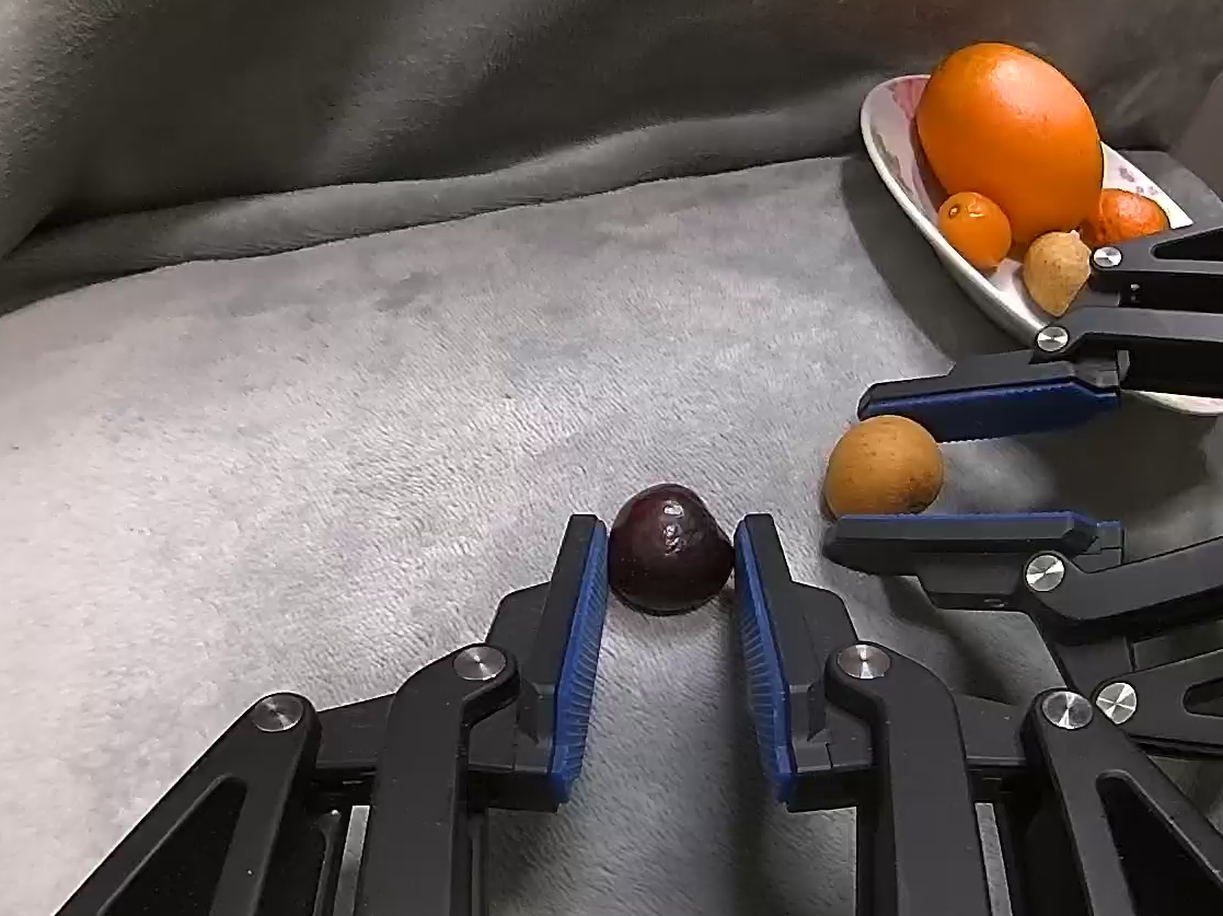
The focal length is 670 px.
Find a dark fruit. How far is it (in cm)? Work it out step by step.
Pixel: (669, 551)
Edges: (627, 502), (698, 606)
Size in the image = sqrt((698 - 627)^2 + (606 - 502)^2) = 126 px
Physical size: about 2.4 cm
Depth = focal length * physical size / size in the image = 670 * 2.4 / 126 = 12.8 cm
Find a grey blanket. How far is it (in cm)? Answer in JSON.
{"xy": [303, 422], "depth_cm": 13.1}
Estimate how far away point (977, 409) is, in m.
0.136
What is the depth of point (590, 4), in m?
0.163
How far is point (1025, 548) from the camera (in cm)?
10.7
